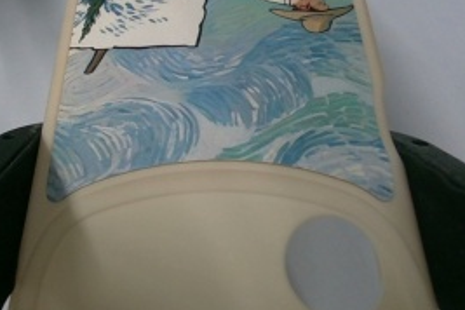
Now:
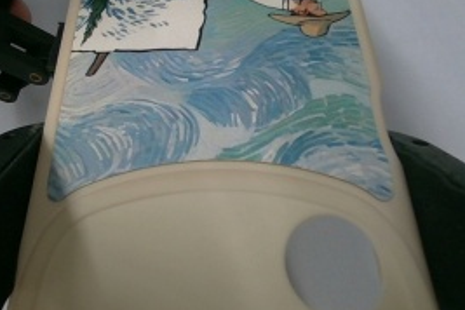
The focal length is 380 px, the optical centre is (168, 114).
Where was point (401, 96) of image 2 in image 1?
hidden
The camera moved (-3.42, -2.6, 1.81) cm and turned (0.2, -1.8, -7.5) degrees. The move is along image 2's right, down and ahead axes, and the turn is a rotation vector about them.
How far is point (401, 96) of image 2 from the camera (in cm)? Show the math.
Same point in image 1: hidden, so can't triangulate
Depth by eye ≈ 17.4 cm
